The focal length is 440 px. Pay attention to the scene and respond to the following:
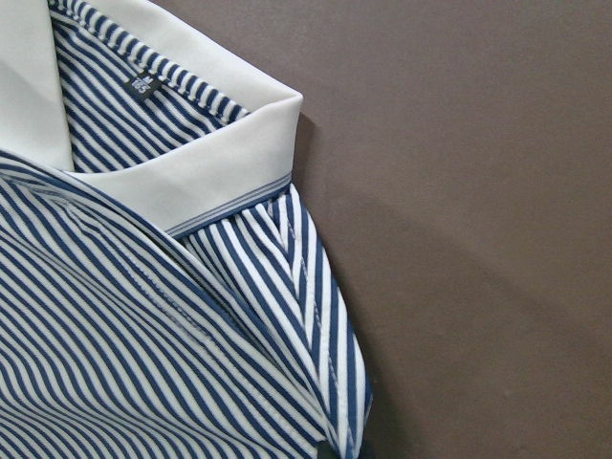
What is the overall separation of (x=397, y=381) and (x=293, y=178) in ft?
0.344

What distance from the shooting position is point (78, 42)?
0.232m

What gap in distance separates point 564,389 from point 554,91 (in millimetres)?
129

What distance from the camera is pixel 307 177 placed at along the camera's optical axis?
0.210 metres

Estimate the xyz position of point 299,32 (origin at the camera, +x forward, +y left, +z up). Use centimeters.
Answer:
(21.4, 0.4, 9.5)

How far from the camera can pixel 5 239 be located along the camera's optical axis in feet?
0.717

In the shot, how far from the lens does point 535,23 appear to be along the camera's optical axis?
19.6 centimetres

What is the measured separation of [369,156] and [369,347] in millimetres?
88

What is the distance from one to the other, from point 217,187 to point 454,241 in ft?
0.361

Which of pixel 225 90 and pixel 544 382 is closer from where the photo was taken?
pixel 544 382

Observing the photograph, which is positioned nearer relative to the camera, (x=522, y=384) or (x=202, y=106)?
(x=522, y=384)

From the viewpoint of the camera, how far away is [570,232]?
0.622 feet

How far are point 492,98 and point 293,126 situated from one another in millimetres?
90

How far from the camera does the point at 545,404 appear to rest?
18.8 centimetres

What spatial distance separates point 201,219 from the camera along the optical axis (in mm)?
206

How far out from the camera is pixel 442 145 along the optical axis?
200 mm

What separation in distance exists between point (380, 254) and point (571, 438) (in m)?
0.110

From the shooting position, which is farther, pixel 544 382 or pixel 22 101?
pixel 22 101

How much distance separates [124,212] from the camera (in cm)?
19.8

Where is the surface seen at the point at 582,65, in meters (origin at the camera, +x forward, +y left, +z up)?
(0.192, -0.120, 0.071)

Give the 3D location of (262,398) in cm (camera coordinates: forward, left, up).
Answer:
(18.5, 1.9, -7.1)
